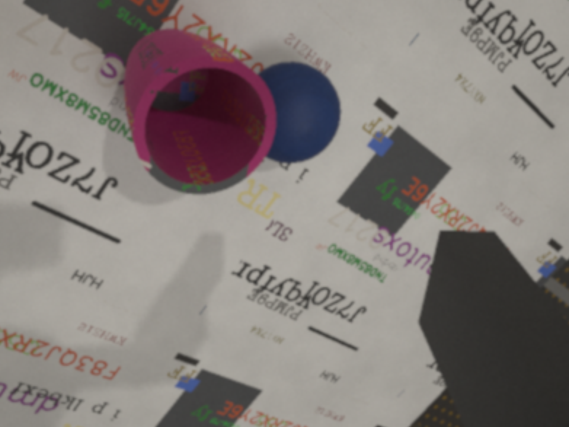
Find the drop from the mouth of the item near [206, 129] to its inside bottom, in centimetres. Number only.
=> 6.4
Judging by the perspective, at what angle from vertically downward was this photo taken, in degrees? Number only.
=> 37
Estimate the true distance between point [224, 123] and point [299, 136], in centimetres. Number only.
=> 2.9
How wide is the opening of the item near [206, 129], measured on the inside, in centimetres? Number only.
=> 4.0
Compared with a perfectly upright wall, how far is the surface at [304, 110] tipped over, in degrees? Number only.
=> 67
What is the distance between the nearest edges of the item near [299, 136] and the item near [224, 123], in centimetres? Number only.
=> 0.6
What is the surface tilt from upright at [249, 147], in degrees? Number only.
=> 1
